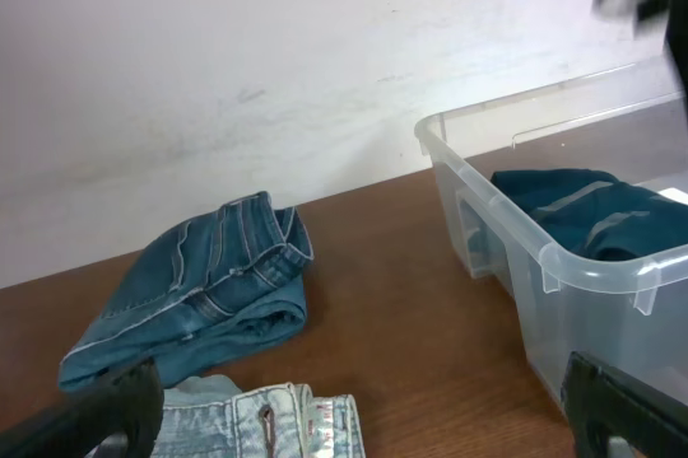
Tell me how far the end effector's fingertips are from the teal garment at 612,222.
9.9 inches
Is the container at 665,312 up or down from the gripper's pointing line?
down
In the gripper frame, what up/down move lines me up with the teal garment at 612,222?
1.8 inches down
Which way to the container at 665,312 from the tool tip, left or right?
right
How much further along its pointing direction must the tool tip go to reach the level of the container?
3.1 inches
